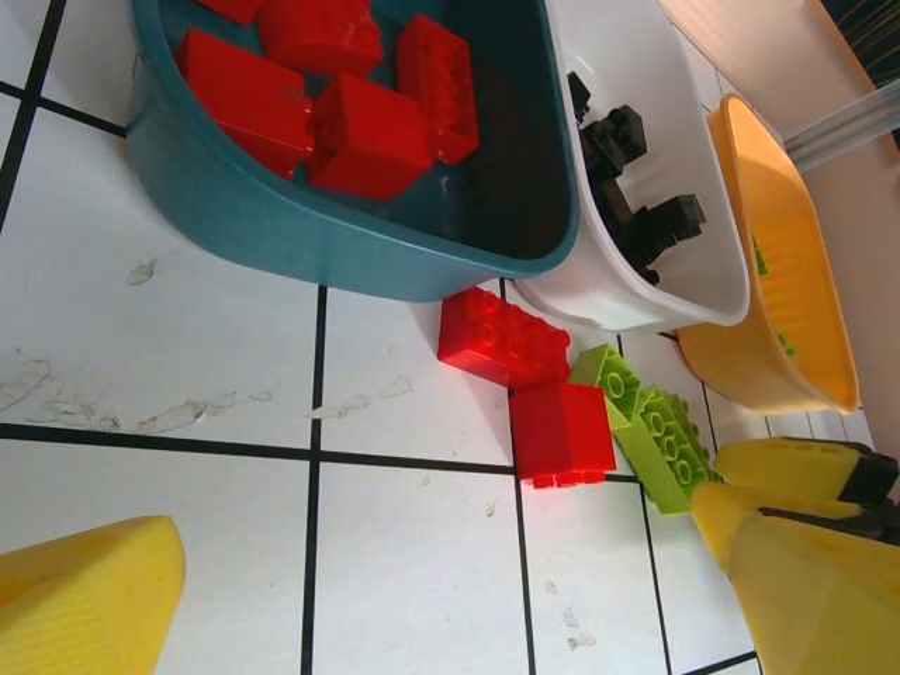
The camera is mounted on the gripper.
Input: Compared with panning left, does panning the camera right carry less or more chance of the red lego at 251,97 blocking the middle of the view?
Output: less
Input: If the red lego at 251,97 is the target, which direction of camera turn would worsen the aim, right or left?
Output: right
